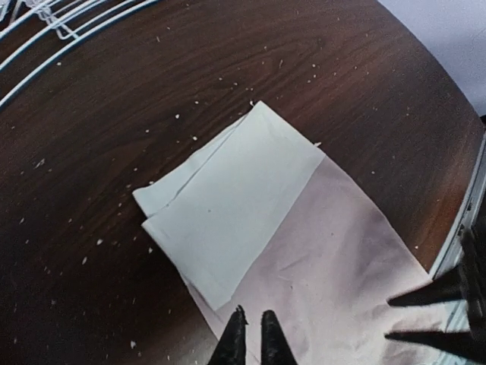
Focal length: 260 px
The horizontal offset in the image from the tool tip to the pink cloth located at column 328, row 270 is 6.1 cm right.
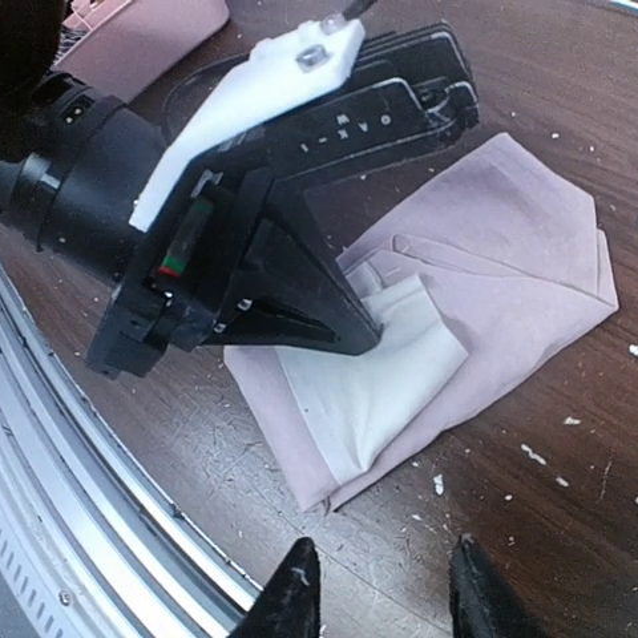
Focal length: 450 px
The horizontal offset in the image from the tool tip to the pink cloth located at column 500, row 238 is 5.7 cm right.
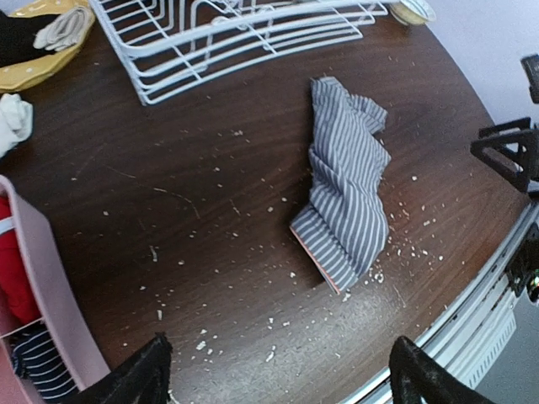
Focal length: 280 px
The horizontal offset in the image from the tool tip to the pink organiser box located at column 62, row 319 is 16.3 cm left.
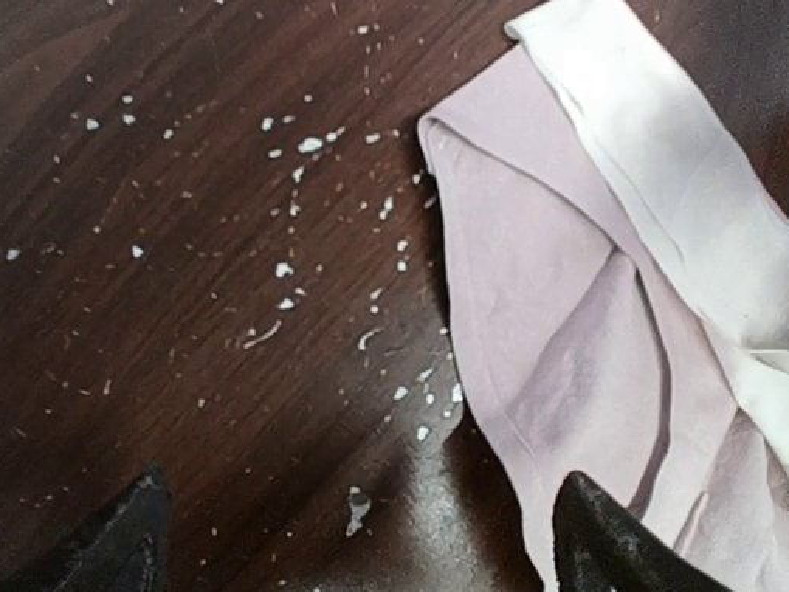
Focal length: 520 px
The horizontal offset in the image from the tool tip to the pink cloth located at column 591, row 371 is 7.5 cm right.
